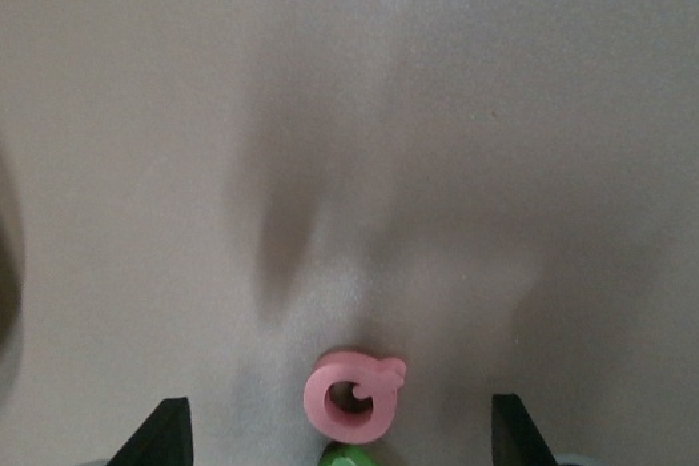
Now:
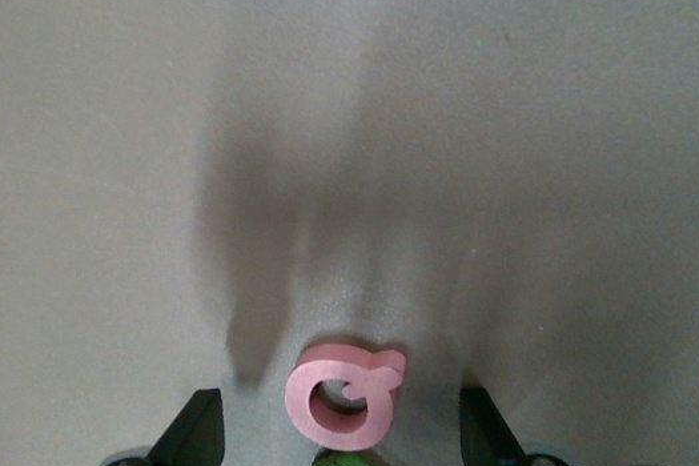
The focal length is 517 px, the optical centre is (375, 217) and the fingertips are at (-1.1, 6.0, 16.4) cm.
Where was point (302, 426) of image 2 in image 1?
[317, 422]
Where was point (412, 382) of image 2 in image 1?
[410, 385]
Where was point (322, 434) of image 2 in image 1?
[334, 429]
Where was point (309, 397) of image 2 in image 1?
[324, 396]
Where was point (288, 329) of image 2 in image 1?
[309, 337]
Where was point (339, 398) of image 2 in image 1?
[350, 397]
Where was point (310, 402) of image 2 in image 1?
[325, 401]
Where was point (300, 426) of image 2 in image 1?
[314, 422]
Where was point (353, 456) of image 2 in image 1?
[358, 448]
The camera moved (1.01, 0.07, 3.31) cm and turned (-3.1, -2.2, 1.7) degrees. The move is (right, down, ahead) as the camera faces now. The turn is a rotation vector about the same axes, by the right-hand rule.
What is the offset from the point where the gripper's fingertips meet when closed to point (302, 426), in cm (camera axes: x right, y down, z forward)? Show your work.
In image 1: (317, 422)
Lens distortion: small
With the camera's turn undone = (317, 422) rotated by (3.1, 2.2, -1.7) degrees = (344, 391)
Disparity in x = 344 - 302 = 42 px
Pixels from centre = 344 - 375 = -31 px
Depth = (focal length · move right - pixels from centre · move ahead) / disparity = (517 · 1.01 - (-31) · 3.31) / 42 = (522.17 - (-102.61)) / 42 = 624.78 / 42 = 14.9 cm
Right of the camera = (x - centre x) · depth / focal length = (302 - 375) · 14.9 / 517 = -2.1 cm
Down from the camera = (y - centre y) · depth / focal length = (426 - 217) · 14.9 / 517 = 6.0 cm
From the fingertips = (right, down, depth) - fingertips = (-2.1, 6.0, 14.9) - (-1.1, 6.0, 16.4) = (-1.0, 0.0, -1.5) cm
Would the fingertips close on that exact spot? yes
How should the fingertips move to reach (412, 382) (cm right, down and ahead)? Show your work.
In image 1: (410, 385)
Lens distortion: small
With the camera's turn undone = (410, 385) rotated by (3.1, 2.2, -1.7) degrees = (434, 354)
Disparity in y = 354 - 382 = -28 px
Pixels from centre = 354 - 217 = 137 px
Depth = (focal length · move down - pixels from centre · move ahead) / disparity = (517 · 0.07 - 137 · 3.31) / (-28) = (36.19 - 453.47) / (-28) = -417.28 / (-28) = 14.9 cm
Right of the camera = (x - centre x) · depth / focal length = (412 - 375) · 14.9 / 517 = 1.1 cm
Down from the camera = (y - centre y) · depth / focal length = (382 - 217) · 14.9 / 517 = 4.8 cm
From the fingertips = (right, down, depth) - fingertips = (1.1, 4.8, 14.9) - (-1.1, 6.0, 16.4) = (2.2, -1.2, -1.5) cm
Would the fingertips close on that exact spot? maybe
